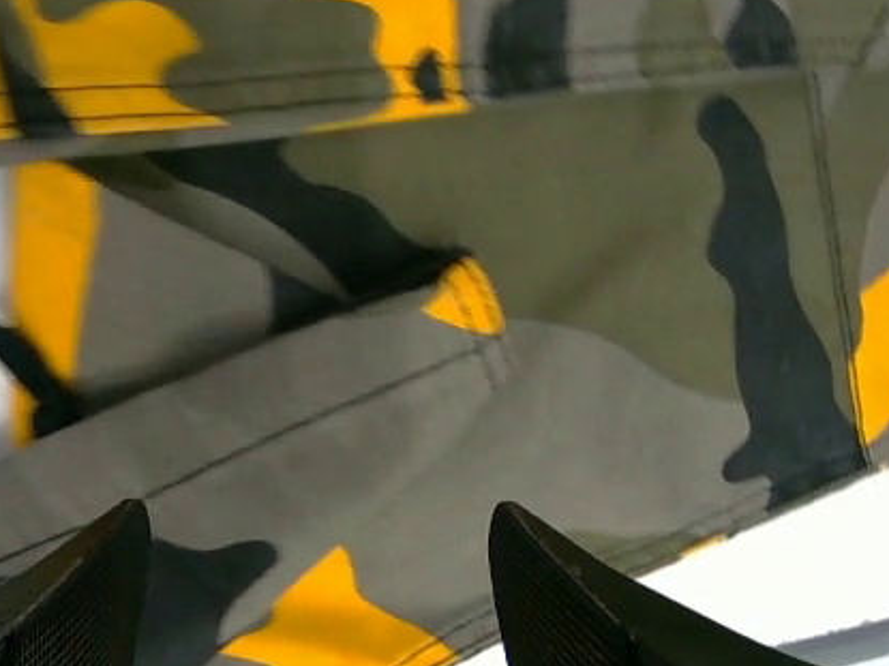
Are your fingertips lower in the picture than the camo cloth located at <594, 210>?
yes
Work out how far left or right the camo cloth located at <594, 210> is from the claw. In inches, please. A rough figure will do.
3 to the right
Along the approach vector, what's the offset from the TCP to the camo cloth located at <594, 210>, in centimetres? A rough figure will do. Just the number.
9
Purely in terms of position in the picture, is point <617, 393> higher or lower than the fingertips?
higher
